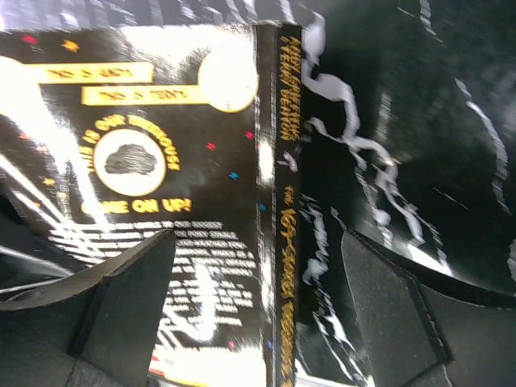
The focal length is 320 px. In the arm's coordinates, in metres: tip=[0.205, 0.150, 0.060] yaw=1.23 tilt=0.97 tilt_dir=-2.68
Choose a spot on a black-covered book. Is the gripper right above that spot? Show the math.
Black-covered book: at (140, 131)
Spot straight below the gripper: (257, 238)
Offset right in the picture ≈ -0.033 m
Offset up in the picture ≈ 0.051 m
Picture right, in the arm's axes = (cos(yaw), sin(yaw)) = (cos(1.23), sin(1.23)) = (0.334, 0.942)
Picture up, in the arm's axes = (-sin(yaw), cos(yaw)) = (-0.942, 0.334)
Move = offset right × picture right + offset up × picture up = -0.033 × (0.334, 0.942) + 0.051 × (-0.942, 0.334) = (-0.059, -0.014) m
Goal = tip + move = (0.205, 0.150) + (-0.059, -0.014) = (0.146, 0.136) m
Distance to move = √((-0.059)² + (-0.014)²) = 0.061 m
Lined up (within 0.02 m)? 0.061 ≥ 0.02, so no
